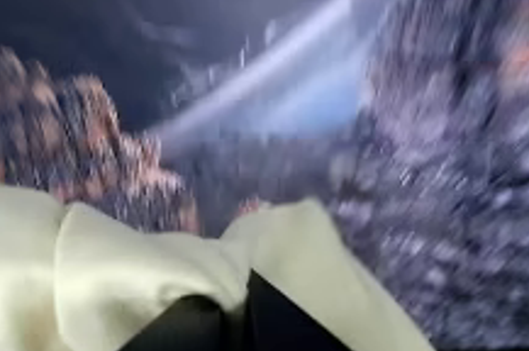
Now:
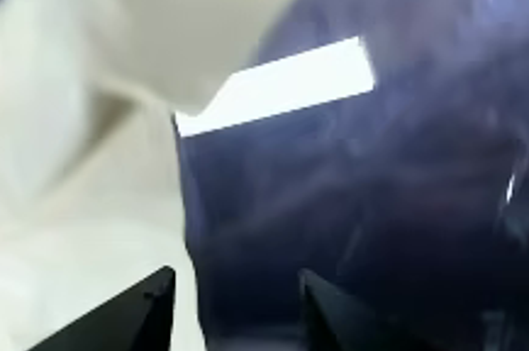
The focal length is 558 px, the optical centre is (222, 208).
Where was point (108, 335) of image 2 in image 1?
on the gripper
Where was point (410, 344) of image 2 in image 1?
on the gripper
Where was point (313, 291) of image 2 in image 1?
on the gripper
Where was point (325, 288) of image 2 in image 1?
on the gripper
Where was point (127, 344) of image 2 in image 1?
on the gripper
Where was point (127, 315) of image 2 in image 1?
on the gripper
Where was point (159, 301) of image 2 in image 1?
on the gripper
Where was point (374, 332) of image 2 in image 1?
on the gripper
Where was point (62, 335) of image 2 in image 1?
on the gripper
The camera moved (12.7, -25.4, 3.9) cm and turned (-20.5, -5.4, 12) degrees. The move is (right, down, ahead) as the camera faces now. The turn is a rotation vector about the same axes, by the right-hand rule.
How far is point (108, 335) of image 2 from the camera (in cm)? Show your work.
Same point in image 1: it moves with the camera, so can't triangulate
Depth ≈ 11.7 cm
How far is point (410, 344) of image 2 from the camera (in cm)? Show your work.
Same point in image 1: it moves with the camera, so can't triangulate
Depth ≈ 11.3 cm
